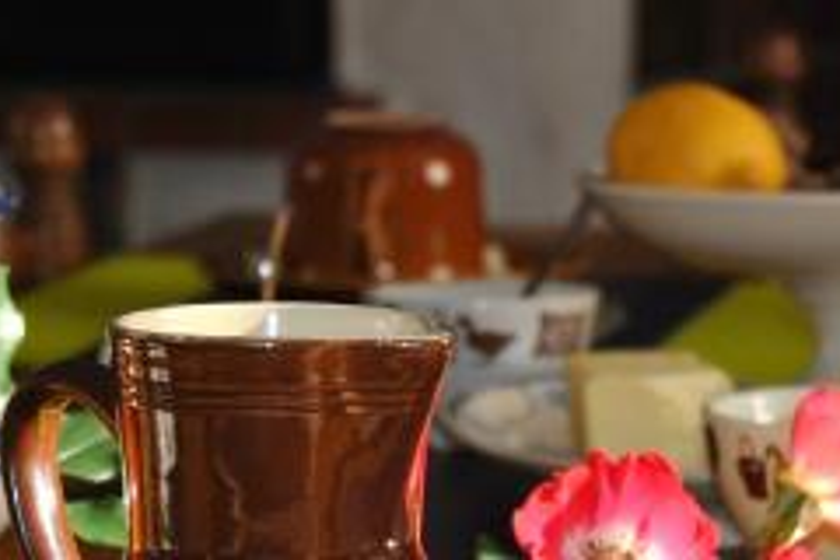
Input: Work out how far the brown ceramic pot at (383, 204) is from the camera's viewpoint.
Output: ~3.32 m.
Input: How wide is the brown ceramic pot at (383, 204), so I know how far to open the claw?
Output: ~0.11 m.
Input: For the log: distance between the white saucer at (526, 425) and the brown ceramic pot at (383, 204)?
Output: ~0.47 m.
Input: Camera distance of the white saucer?
Output: ~2.87 m.
